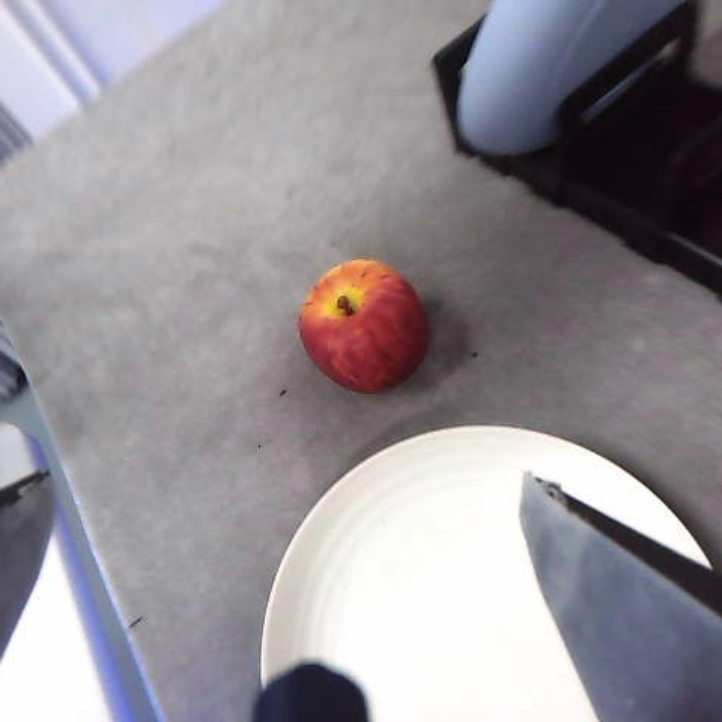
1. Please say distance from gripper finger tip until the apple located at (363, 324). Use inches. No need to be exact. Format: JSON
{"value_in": 9}
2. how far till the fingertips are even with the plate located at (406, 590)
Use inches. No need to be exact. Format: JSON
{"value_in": 6}
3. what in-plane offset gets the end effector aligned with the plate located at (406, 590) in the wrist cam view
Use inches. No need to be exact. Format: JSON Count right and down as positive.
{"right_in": 2, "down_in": 6}
